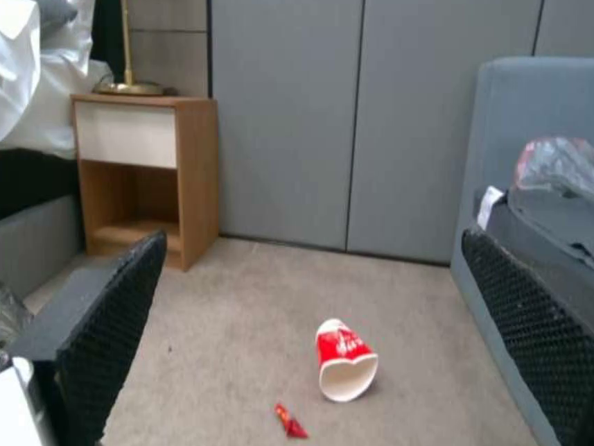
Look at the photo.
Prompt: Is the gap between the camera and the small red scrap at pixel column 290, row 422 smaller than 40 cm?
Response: No.

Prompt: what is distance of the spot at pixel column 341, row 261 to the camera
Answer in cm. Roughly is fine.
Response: 130 cm, roughly.

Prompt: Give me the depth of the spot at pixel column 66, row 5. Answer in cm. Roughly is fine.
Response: It's about 103 cm away.

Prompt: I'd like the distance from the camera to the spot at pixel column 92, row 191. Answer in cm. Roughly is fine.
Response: Maybe 114 cm.

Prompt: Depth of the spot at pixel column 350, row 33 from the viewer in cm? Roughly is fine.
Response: 120 cm, roughly.

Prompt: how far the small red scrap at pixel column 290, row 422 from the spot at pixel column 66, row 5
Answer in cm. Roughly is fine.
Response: The distance is about 114 cm.

